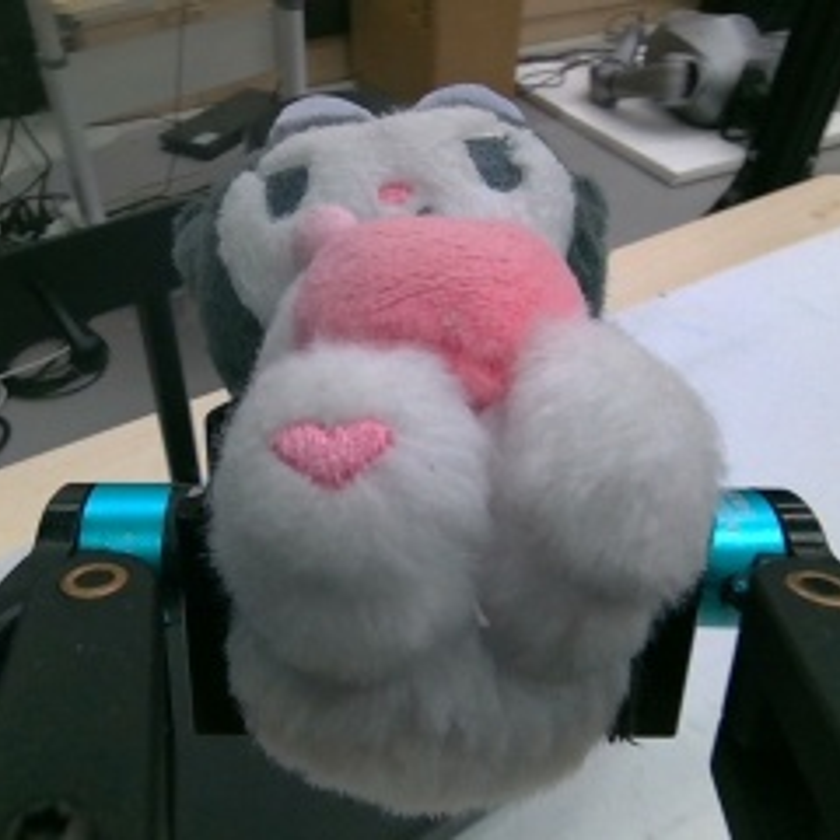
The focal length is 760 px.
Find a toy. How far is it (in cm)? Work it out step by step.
Pixel: (463, 491)
Endpoints: (214, 474), (707, 419)
Size in pixels = √((707 - 214)² + (474 - 419)²) = 496 px
True size ≈ 4.1 cm
Depth = focal length × true size / size in pixels = 760 × 4.1 / 496 = 6.3 cm
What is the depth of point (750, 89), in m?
2.144
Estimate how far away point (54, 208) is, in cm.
193.2
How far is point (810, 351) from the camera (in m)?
0.459
